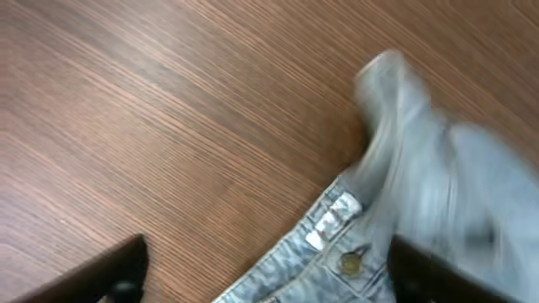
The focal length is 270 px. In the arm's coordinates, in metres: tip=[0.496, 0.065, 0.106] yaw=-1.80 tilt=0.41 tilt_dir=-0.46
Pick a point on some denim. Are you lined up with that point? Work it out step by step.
Denim: pixel (442, 185)
Going straight down, the gripper lands at: (253, 186)
Gap right in the image ≈ 0.151 m
Gap up in the image ≈ 0.001 m
Image right, in the arm's axes = (cos(yaw), sin(yaw)) = (cos(-1.80), sin(-1.80)) = (-0.227, -0.974)
Image up, in the arm's axes = (-sin(yaw), cos(yaw)) = (0.974, -0.227)
Move = gap right × image right + gap up × image up = 0.151 × (-0.227, -0.974) + 0.001 × (0.974, -0.227) = (-0.033, -0.147) m
New position = tip + move = (0.496, 0.065) + (-0.033, -0.147) = (0.463, -0.082) m
Length of the move = √((-0.033)² + (-0.147)²) = 0.151 m
Lined up (within 0.02 m)? 0.151 ≥ 0.02, so no
